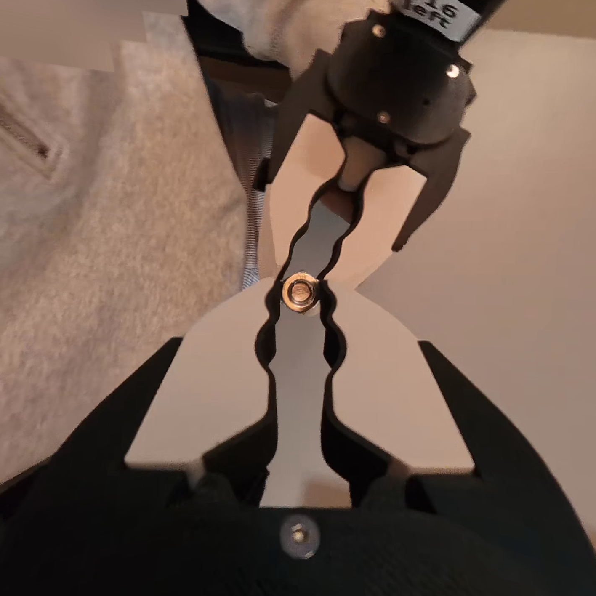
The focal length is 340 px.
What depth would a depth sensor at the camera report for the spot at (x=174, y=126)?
28.6 cm.
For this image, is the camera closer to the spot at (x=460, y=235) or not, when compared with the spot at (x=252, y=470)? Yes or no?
No.
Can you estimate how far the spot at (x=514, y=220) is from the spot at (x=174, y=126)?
30.2 cm.
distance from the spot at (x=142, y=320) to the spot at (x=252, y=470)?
22.5 cm.
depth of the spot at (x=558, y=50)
29.4 cm.
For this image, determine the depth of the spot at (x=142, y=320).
26.8 cm.
